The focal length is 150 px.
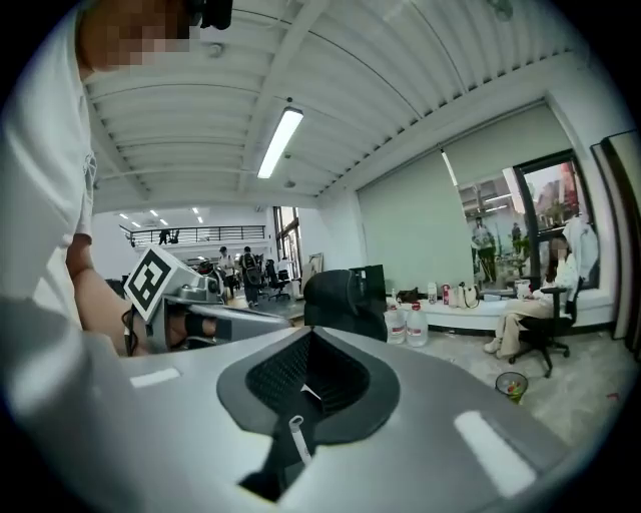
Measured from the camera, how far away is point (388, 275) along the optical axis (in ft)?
8.45

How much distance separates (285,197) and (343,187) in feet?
4.28

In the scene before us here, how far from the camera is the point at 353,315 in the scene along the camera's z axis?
1.633 ft

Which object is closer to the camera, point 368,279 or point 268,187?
point 368,279

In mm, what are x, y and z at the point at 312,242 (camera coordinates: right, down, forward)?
(-132, -294, 4268)

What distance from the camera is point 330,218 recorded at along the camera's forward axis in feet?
11.63

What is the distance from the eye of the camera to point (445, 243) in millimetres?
1755

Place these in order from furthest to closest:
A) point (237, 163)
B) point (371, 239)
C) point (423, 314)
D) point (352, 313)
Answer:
1. point (371, 239)
2. point (237, 163)
3. point (423, 314)
4. point (352, 313)

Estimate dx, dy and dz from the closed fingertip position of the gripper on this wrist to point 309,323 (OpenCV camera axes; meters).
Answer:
(-0.033, 0.316, 0.650)

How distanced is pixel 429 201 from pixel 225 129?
2.90m

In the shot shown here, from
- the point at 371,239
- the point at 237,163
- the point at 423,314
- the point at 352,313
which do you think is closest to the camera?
the point at 352,313

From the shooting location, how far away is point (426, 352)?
53.65 inches

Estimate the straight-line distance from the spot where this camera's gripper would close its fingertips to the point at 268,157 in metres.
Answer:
2.05

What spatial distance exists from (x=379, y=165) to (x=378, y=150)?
0.844 feet

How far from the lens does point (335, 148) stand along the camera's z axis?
83.48 inches

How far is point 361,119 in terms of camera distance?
1571mm

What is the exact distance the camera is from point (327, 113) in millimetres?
1450

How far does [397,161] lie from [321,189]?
1.82 metres

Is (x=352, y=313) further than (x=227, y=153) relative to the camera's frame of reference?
No

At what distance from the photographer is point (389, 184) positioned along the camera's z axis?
241.3 cm

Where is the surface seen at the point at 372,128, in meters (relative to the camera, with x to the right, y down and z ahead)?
(0.777, -1.778, 1.733)

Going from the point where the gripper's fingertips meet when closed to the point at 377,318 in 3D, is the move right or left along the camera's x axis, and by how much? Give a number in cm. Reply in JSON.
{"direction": "right", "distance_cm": 19.5}

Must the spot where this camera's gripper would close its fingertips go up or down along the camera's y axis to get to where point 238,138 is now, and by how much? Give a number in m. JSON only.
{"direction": "up", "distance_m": 1.539}

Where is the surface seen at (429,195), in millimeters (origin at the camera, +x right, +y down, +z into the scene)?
(1652, -851, 1868)

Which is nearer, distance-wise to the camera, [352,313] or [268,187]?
[352,313]

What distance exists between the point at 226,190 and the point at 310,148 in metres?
1.83

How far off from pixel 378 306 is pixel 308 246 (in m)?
2.77
